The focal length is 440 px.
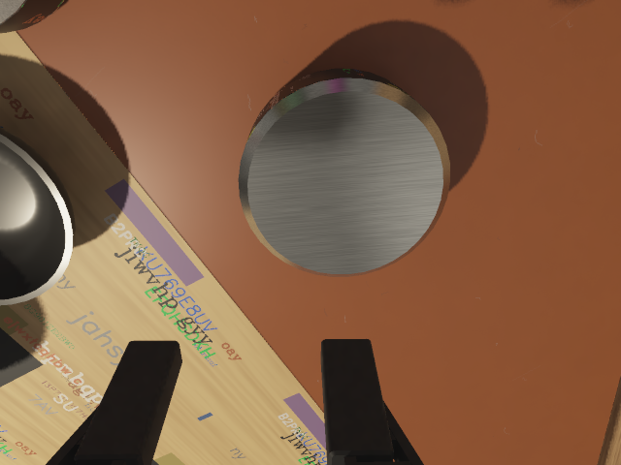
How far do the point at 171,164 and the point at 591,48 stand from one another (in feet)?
0.617

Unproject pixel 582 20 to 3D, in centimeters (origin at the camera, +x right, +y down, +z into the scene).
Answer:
(11.1, -8.6, 17.9)

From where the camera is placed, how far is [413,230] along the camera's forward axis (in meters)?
0.182

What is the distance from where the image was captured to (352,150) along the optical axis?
165mm

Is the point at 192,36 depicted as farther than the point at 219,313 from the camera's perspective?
No

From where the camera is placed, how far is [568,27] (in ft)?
0.591

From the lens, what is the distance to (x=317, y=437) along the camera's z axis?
0.953 ft

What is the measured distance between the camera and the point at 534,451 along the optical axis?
30.4 cm

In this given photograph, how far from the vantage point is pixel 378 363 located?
0.262 metres

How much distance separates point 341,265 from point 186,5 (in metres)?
0.122

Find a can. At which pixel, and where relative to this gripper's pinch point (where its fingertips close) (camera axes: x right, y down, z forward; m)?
[343, 173], offset (0.026, -0.048, 0.075)

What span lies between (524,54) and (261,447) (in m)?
0.273

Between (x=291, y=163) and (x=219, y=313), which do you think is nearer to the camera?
(x=291, y=163)

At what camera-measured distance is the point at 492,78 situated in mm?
189

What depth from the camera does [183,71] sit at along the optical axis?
0.603 ft

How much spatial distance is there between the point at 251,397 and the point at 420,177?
0.178 meters

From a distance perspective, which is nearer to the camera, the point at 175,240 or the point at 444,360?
the point at 175,240

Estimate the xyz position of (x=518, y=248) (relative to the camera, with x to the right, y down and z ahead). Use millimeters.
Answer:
(108, 8, 228)
